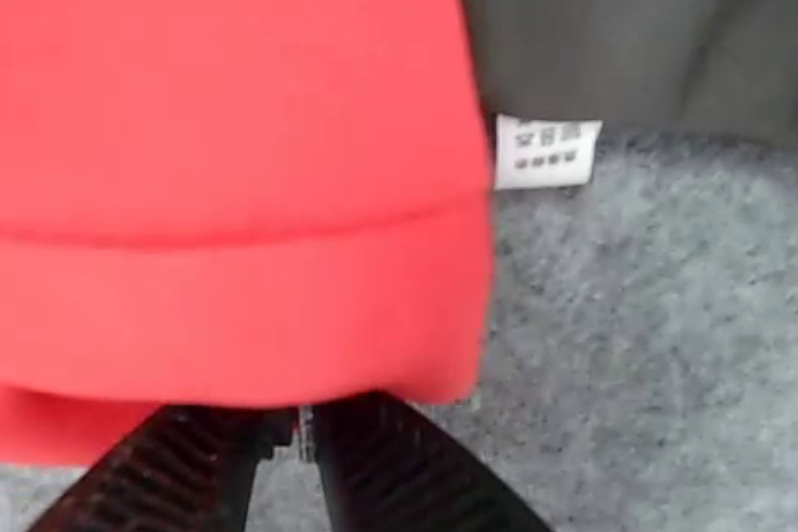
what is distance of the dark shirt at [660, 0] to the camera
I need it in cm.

9.9

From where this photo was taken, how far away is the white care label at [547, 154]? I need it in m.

0.112

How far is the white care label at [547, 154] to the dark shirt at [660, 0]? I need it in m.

0.026

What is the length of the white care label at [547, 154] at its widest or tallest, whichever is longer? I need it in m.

0.015

